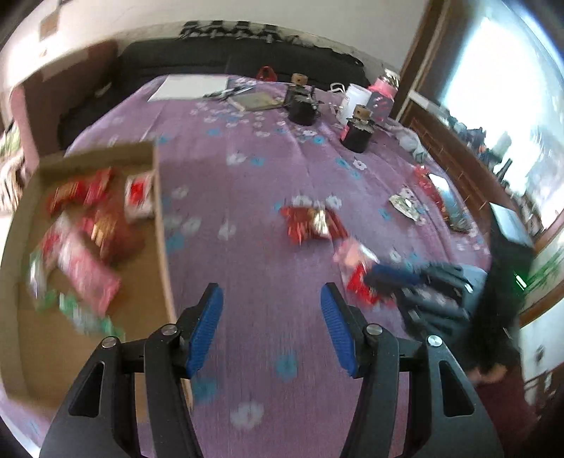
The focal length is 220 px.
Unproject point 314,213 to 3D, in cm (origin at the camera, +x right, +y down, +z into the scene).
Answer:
(4.8, -2.1, 24.4)

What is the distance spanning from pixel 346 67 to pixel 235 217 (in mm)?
1582

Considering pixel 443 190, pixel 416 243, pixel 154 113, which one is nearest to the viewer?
pixel 416 243

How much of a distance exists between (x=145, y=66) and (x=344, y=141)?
4.791ft

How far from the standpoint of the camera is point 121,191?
0.204 metres

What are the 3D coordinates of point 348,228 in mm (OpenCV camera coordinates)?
(95, -4, 259)

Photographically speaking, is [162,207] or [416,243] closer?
[162,207]

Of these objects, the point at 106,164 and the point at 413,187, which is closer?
the point at 106,164

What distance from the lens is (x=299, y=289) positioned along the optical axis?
0.651 ft

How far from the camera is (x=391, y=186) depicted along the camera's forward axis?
1.118ft

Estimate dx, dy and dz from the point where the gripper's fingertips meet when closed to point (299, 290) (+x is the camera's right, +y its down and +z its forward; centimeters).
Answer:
(2.5, 2.0, 6.7)

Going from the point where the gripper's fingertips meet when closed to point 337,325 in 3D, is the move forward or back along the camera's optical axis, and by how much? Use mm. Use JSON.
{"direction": "back", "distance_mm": 44}

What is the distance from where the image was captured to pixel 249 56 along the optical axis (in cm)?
104.8

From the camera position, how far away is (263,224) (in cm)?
23.4

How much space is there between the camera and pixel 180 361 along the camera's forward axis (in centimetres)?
6.1

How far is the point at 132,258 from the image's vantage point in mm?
172

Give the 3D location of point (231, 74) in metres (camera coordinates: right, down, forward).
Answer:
(-0.255, -0.987, 1.088)

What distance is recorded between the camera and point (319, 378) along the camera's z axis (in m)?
0.150

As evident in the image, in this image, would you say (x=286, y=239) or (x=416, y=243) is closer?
(x=286, y=239)

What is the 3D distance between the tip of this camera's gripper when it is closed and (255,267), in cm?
7.3

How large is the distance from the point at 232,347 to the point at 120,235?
0.140 m

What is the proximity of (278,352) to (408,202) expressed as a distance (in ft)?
0.996

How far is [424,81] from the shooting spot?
0.905 m

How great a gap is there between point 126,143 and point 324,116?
0.427 meters

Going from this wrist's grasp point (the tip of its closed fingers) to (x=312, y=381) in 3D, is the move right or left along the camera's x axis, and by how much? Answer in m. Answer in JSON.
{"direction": "right", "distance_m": 0.033}

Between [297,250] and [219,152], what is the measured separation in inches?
7.13

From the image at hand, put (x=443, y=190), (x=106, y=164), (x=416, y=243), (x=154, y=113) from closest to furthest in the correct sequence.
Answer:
(x=106, y=164)
(x=416, y=243)
(x=154, y=113)
(x=443, y=190)
